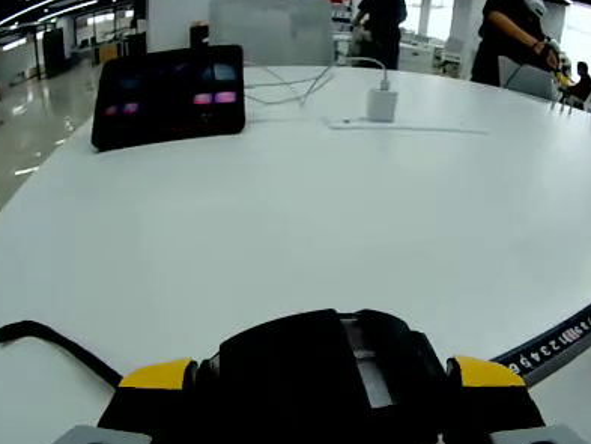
<question>I need to know which is nearer the camera, pixel (426, 199) or pixel (106, 405).</question>
<answer>Comparing how far pixel (426, 199) and pixel (106, 405) are from the camera, the nearer is pixel (106, 405).</answer>
<question>I need to know which is nearer the camera, pixel (403, 130) or pixel (551, 249).</question>
<answer>Comparing how far pixel (403, 130) and pixel (551, 249) are from the camera, the nearer is pixel (551, 249).</answer>
<question>I need to know which is nearer the camera, pixel (290, 240) or pixel (194, 340).</question>
<answer>Comparing how far pixel (290, 240) and pixel (194, 340) are from the camera, the nearer is pixel (194, 340).</answer>
<question>Estimate the camera's range to pixel (190, 20).</question>
<answer>Pixel (190, 20) has a depth from the camera of 3.903 m.</answer>
<question>Please give distance of pixel (290, 240) from pixel (190, 20).</question>
<answer>A straight line from pixel (290, 240) to pixel (190, 20) would be 4.999 m long.</answer>
<question>Could you work out the distance between pixel (106, 405) and pixel (551, 249)?</question>
<answer>Going straight from pixel (106, 405) to pixel (551, 249) covers 0.378 m.</answer>
<question>Roughly how far is pixel (426, 199) from pixel (403, 130) in the actual scene?</question>
<answer>The distance separating pixel (426, 199) and pixel (403, 130) is roughly 0.222 m.</answer>
